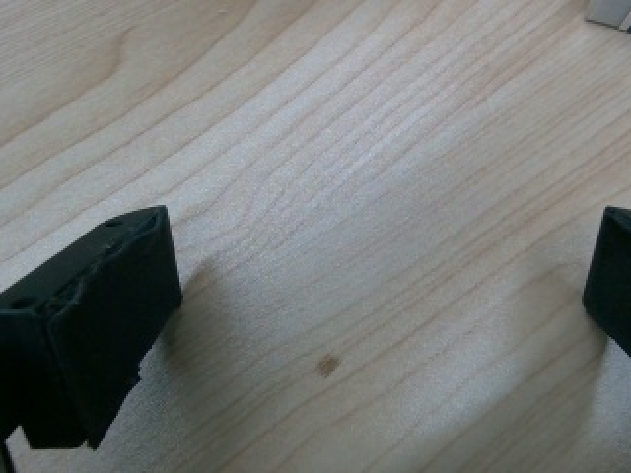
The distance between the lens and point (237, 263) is 10.0 centimeters.
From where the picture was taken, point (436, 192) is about 10.3 centimeters away.
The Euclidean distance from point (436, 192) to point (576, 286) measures 3.8 centimeters.
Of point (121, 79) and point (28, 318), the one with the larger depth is point (121, 79).
